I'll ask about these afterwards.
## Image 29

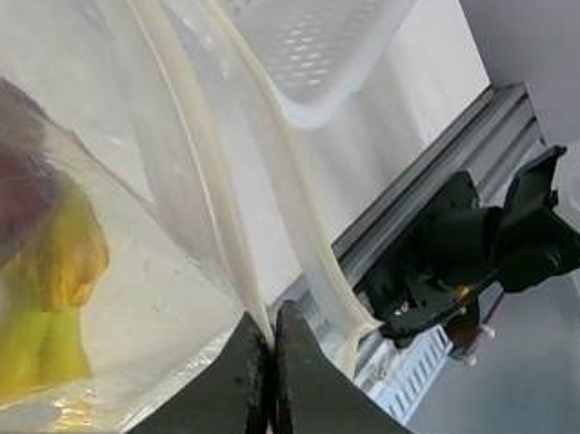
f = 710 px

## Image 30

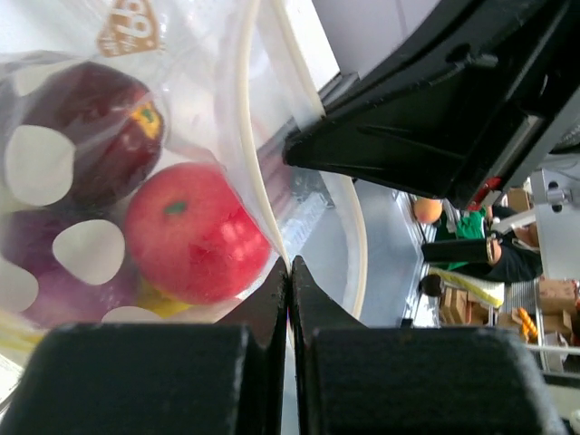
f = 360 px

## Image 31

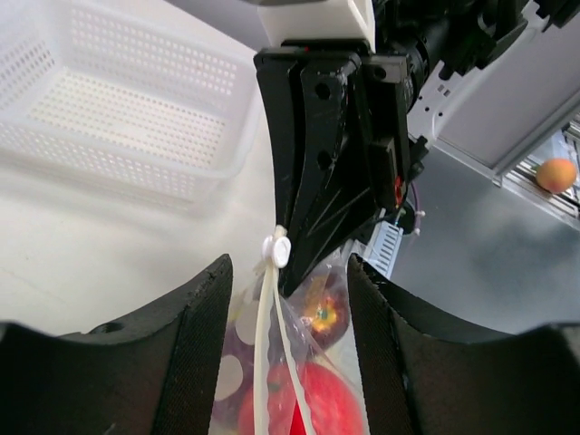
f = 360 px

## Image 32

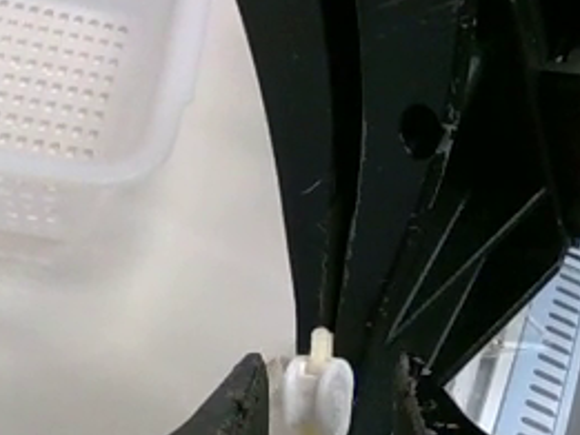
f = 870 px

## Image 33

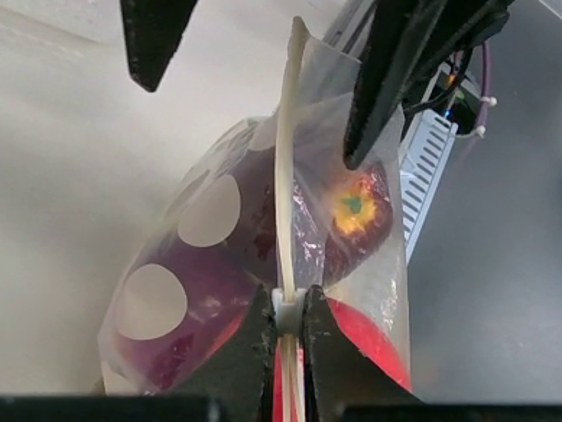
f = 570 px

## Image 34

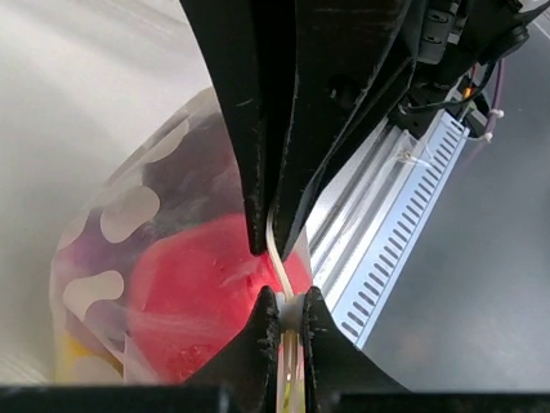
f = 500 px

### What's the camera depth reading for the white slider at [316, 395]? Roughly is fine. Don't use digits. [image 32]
Sixteen centimetres

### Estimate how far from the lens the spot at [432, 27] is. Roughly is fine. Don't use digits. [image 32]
Fourteen centimetres

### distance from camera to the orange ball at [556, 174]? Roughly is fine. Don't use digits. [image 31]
Seventy-eight centimetres

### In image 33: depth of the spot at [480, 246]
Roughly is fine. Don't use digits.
Fifty centimetres

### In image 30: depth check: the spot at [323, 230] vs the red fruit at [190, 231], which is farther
The spot at [323, 230]

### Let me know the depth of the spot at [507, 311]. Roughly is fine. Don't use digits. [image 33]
Forty-eight centimetres

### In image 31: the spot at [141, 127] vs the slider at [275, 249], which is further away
The spot at [141, 127]

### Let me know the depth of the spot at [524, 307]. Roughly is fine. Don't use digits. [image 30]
Three hundred seventy-eight centimetres

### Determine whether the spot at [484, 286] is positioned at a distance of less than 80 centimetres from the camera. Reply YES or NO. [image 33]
YES

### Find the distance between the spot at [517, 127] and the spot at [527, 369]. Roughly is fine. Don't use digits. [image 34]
Thirty centimetres

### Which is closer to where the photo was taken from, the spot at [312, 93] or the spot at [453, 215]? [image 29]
The spot at [312, 93]

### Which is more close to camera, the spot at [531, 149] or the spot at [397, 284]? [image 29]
The spot at [397, 284]

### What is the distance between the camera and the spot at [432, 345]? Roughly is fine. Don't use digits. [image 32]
Eighteen centimetres

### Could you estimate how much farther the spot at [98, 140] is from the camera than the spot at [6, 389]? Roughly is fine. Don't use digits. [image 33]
Eight centimetres

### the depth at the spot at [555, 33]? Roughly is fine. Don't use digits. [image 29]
Seventy-seven centimetres

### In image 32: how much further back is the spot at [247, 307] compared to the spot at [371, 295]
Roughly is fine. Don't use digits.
Thirty-two centimetres

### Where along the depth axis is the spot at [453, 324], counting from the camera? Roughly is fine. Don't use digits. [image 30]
Three hundred seventy-five centimetres

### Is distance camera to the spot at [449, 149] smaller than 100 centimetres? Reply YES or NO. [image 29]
YES

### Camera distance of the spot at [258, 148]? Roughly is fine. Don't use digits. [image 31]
Fifty-nine centimetres

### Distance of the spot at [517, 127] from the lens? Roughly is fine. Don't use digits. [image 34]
Sixty-two centimetres

